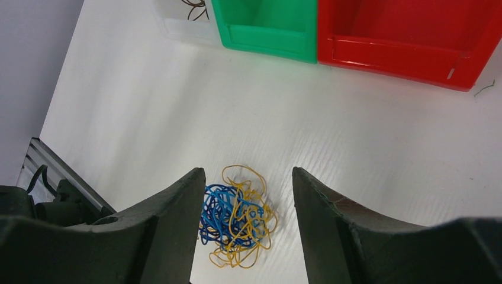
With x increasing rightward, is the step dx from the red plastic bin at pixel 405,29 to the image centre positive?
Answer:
No
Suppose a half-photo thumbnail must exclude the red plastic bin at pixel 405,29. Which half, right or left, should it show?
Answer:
Left
